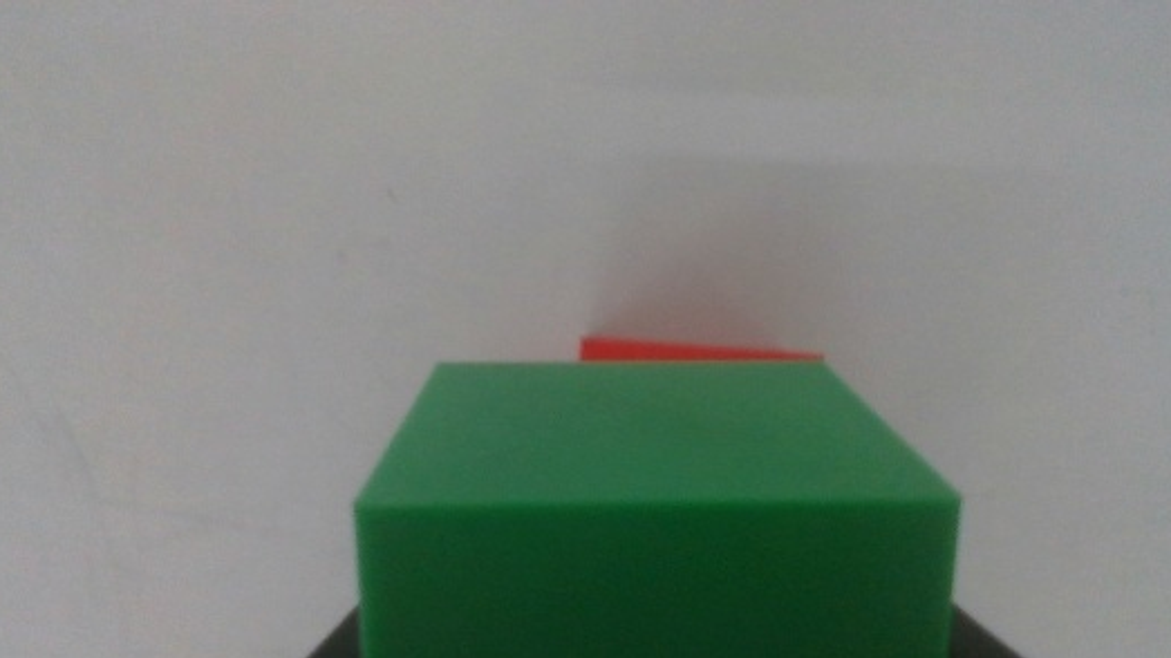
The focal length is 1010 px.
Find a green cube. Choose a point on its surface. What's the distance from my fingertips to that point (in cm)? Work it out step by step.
Where the fingertips would meet: at (663, 651), depth: about 11.9 cm
Green cube: at (657, 529), depth: about 9.2 cm
Ahead = object depth - fingertip depth = 9.2 - 11.9 = -2.7 cm
Right of the fingertips: about -0.1 cm
Down from the fingertips: about -1.8 cm
Total distance = sqrt(ahead^2 + right^2 + down^2) = sqrt((-2.7)^2 + (-0.1)^2 + (-1.8)^2) = 3.2 cm
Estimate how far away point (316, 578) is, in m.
0.249
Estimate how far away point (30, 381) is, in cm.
24.4
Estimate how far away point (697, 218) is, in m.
0.242
